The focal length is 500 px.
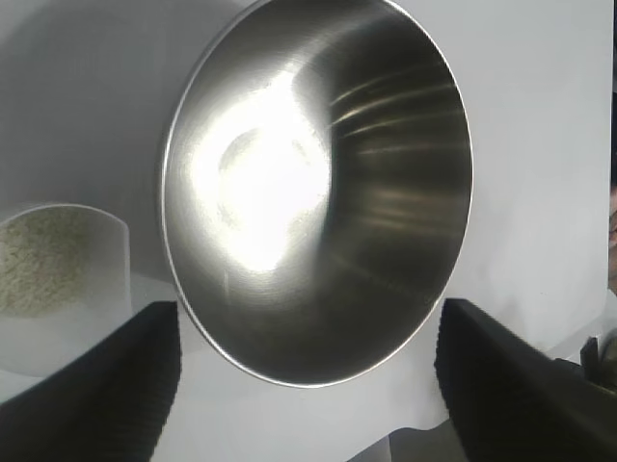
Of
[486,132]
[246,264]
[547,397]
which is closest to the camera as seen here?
[547,397]

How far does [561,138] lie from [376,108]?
0.39 m

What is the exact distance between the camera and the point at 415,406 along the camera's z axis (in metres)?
0.50

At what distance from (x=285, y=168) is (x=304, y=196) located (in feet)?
0.09

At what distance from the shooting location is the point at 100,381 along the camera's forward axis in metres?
0.08

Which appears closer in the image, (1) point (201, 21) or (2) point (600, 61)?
(1) point (201, 21)

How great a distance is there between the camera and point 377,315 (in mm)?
322

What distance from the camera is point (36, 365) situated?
10.57 inches

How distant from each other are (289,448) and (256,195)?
8.33 inches

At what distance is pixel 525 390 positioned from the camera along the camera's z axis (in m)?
0.08

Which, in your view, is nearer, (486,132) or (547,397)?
(547,397)

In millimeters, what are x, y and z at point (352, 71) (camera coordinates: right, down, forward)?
(24, -93, 315)

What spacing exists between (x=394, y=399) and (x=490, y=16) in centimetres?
38.7

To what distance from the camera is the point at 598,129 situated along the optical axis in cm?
67.6

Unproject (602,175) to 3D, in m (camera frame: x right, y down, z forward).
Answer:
(0.402, -0.060, 0.702)

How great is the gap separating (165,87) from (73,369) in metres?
0.25

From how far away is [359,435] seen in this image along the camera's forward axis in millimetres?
456

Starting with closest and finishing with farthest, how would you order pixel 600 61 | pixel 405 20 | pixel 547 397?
1. pixel 547 397
2. pixel 405 20
3. pixel 600 61

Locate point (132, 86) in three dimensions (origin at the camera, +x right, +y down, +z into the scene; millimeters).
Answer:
(-107, -78, 294)

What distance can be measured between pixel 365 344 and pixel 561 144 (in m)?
0.45

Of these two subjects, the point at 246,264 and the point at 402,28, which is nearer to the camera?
the point at 402,28

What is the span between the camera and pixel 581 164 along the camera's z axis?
0.66 metres

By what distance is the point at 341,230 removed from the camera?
1.226 ft
